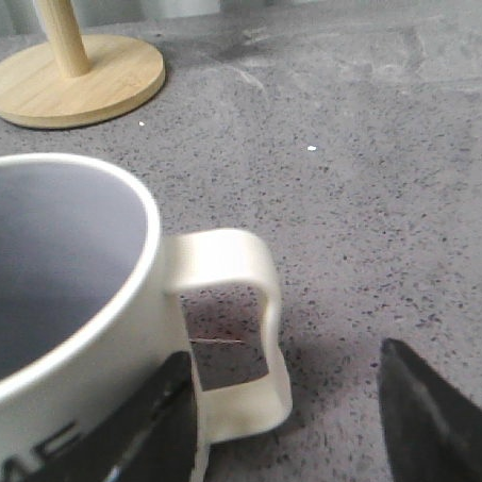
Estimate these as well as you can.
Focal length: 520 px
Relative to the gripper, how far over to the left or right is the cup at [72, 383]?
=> Should be 3.6 cm left.
